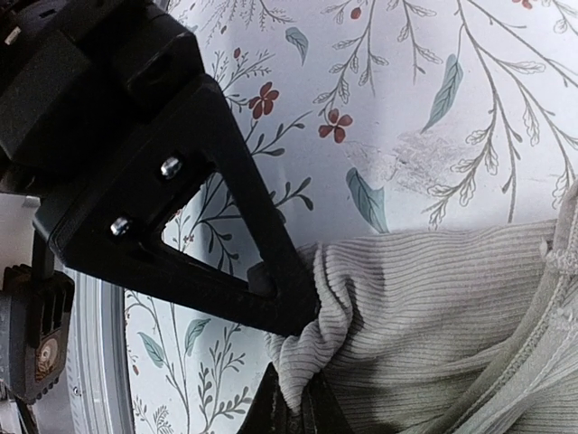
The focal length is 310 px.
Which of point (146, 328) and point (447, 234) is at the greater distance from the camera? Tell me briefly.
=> Of point (146, 328) and point (447, 234), the one sitting further away is point (146, 328).
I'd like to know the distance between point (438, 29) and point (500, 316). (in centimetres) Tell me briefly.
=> Measured in 3D, the distance from point (438, 29) to point (500, 316) is 11 cm.
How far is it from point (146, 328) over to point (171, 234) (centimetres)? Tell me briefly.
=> The vector from point (146, 328) to point (171, 234) has a length of 6 cm.
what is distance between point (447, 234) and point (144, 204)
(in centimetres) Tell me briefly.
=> From point (447, 234) to point (144, 204) it is 9 cm.
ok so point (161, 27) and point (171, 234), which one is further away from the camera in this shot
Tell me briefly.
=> Between point (161, 27) and point (171, 234), the one lying at greater depth is point (171, 234).
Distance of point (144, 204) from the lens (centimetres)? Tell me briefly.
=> The distance from the camera to point (144, 204) is 8 cm.
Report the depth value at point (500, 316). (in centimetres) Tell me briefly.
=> From where the picture was taken, point (500, 316) is about 7 cm away.
